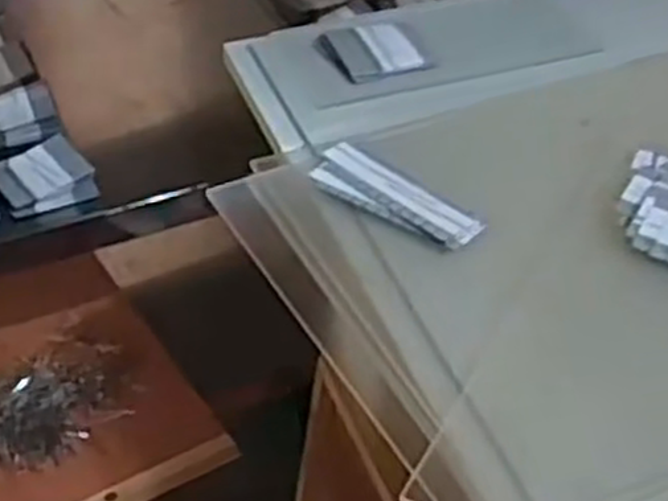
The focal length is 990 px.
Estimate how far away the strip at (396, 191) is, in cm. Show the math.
Edge pixels: (318, 156), (467, 246)
True size ≈ 11.6 cm
Size in pixels = √((467 - 318)² + (246 - 156)²) = 174 px
Distance from the camera = focal length · true size / size in pixels = 990 · 11.6 / 174 = 66.0 cm
